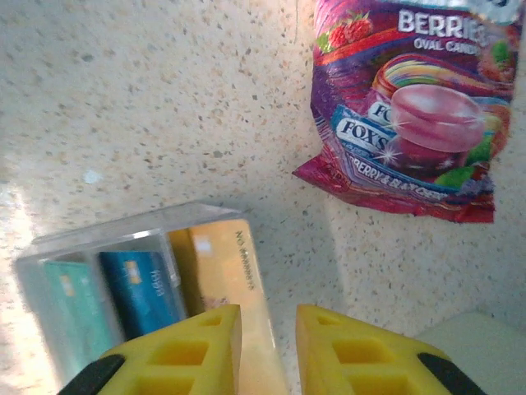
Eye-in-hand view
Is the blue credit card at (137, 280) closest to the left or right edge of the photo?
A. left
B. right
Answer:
A. left
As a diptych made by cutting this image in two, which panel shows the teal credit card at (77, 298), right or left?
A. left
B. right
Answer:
A. left
